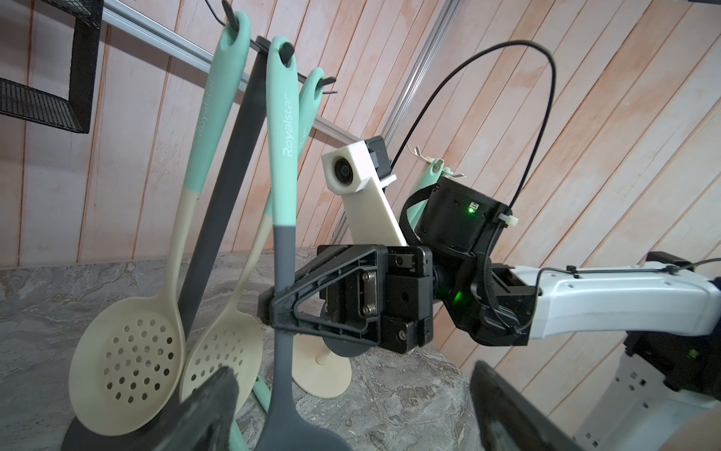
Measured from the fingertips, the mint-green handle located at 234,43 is 17.3 centimeters away.
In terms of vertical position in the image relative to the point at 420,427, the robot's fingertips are further up.
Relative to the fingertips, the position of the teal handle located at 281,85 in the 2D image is higher.
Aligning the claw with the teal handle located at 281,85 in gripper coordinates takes 4.1 centimeters left and 9.2 centimeters up.
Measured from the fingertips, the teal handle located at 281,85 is 14.3 centimeters away.
